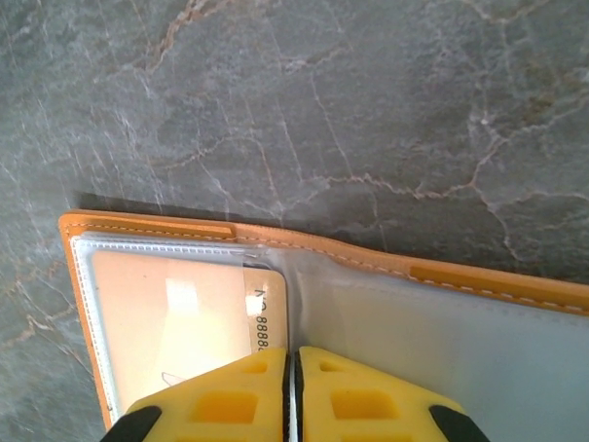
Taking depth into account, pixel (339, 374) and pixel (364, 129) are 2 in apart.
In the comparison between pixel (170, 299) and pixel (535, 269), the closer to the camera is pixel (535, 269).
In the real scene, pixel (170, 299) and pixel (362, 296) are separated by 2 in, point to point.
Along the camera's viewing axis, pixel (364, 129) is 3 in out.
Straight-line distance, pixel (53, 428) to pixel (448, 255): 7 in.
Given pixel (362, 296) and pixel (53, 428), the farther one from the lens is pixel (53, 428).
